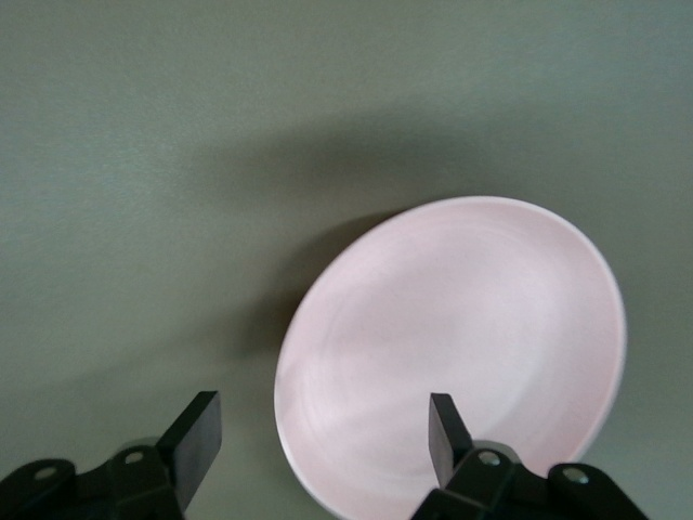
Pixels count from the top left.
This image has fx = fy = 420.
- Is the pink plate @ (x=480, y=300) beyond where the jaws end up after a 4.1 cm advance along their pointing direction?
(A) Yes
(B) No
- (A)
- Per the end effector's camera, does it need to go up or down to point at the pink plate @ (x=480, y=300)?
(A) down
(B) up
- (B)
